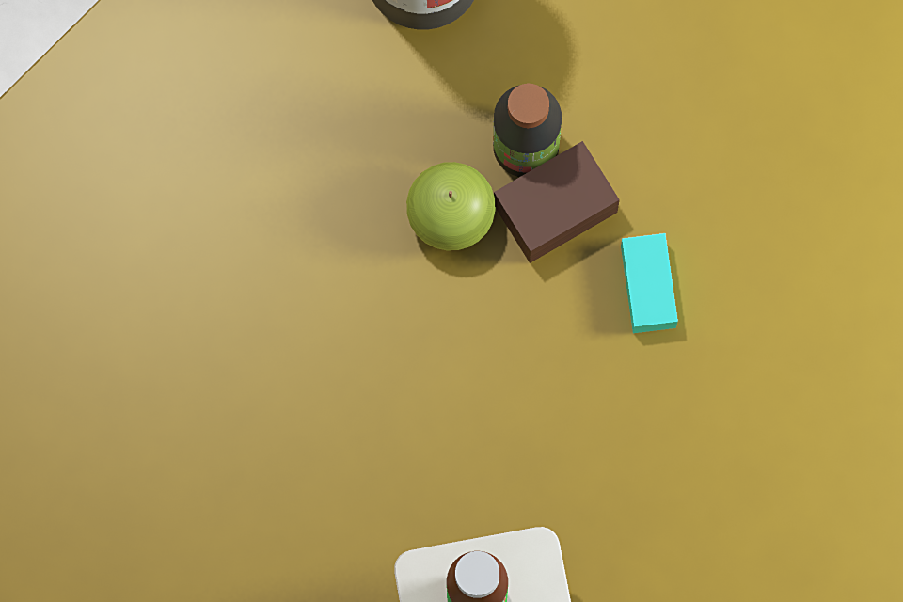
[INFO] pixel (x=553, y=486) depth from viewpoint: 2.51 m
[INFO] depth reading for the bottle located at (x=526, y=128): 2.47 m
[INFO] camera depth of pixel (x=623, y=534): 2.50 m
